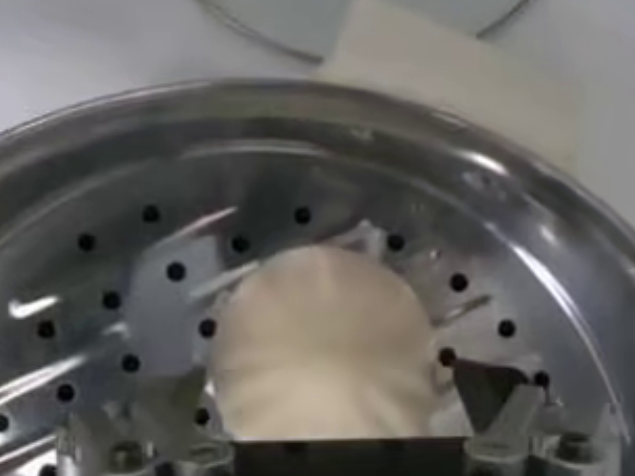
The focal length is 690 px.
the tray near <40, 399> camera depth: 9.4 inches
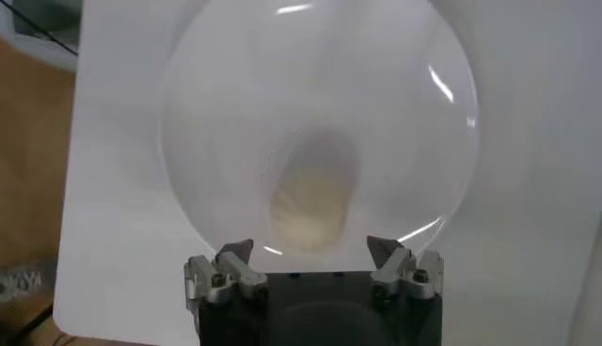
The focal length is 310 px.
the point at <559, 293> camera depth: 14.7 inches
